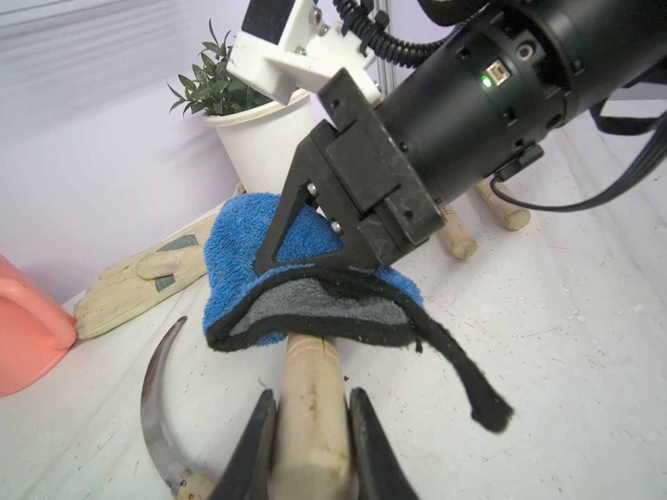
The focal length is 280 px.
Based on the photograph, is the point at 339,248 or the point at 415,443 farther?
the point at 415,443

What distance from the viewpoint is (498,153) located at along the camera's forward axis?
4.59 inches

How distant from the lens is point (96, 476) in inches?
8.00

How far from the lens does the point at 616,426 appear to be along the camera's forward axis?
0.17 metres

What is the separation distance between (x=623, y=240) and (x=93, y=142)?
0.62m

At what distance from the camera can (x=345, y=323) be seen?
0.12 meters

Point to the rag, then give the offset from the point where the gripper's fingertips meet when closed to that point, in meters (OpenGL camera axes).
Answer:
(243, 242), offset (-0.049, 0.053, -0.070)

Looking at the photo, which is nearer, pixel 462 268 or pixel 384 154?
pixel 384 154

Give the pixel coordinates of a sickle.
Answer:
(312, 381)

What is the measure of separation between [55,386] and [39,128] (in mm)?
300

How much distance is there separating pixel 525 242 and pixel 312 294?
0.24 metres

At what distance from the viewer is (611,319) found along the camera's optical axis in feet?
0.69

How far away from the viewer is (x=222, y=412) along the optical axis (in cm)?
21.9

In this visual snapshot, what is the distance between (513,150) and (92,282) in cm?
55.6

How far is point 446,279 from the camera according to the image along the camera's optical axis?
267mm

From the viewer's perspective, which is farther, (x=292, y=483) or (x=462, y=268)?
(x=462, y=268)

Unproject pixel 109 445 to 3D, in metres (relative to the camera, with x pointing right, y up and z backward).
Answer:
(-0.181, -0.147, -0.218)

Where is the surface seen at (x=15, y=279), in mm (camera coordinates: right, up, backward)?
(-327, -29, -269)

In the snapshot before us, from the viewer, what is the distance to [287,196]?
14.7 centimetres
